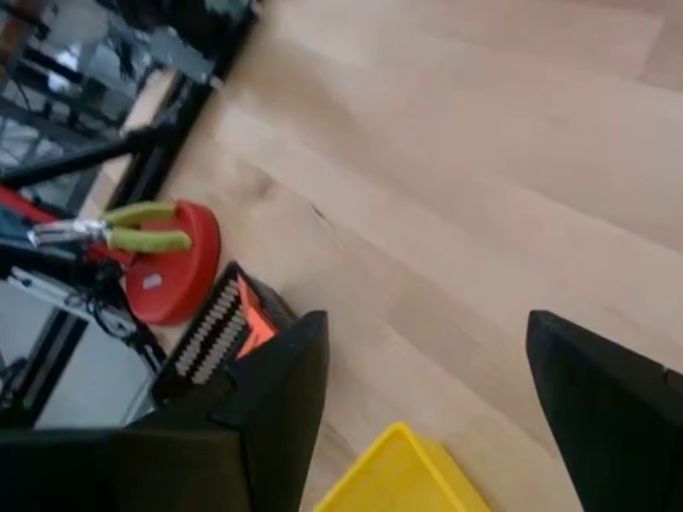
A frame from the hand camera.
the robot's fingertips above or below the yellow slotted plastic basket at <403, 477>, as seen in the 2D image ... above
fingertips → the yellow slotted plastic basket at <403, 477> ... 246mm
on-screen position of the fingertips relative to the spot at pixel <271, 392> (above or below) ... above
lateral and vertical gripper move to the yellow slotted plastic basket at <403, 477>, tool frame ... 2mm left; 198mm down
